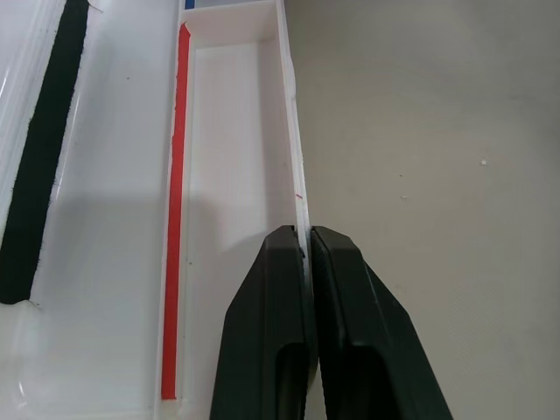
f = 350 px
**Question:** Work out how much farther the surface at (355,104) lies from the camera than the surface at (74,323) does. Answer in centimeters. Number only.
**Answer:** 3.3

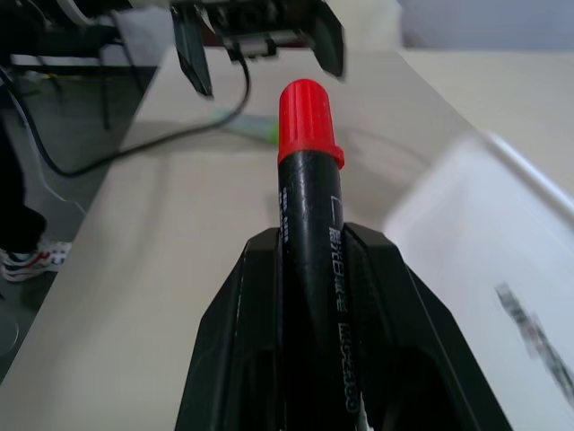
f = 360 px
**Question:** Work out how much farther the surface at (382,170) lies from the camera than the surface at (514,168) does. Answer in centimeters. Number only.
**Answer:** 15.1

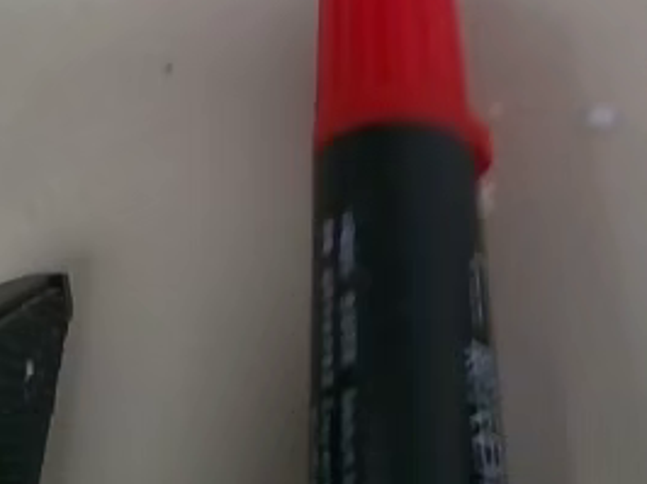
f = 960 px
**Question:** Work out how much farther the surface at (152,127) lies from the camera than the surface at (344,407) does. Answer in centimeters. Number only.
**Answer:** 3.5

